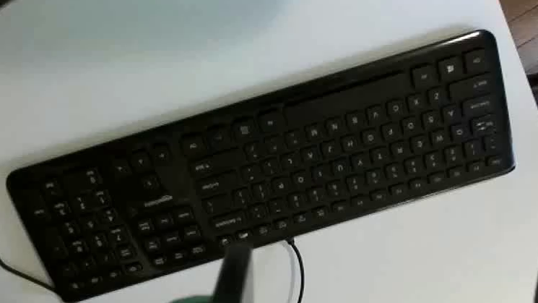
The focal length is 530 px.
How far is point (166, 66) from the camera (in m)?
0.46
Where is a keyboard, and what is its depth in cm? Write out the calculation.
Pixel: (379, 135)
Endpoints: (30, 239), (504, 98)
Apparent span = sqrt((504 - 30)^2 + (239 - 98)^2) = 495 px
True span: about 44.9 cm
Distance = focal length * true span / apparent span = 530 * 44.9 / 495 = 48.1 cm
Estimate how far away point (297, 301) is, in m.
0.56
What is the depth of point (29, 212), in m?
0.48
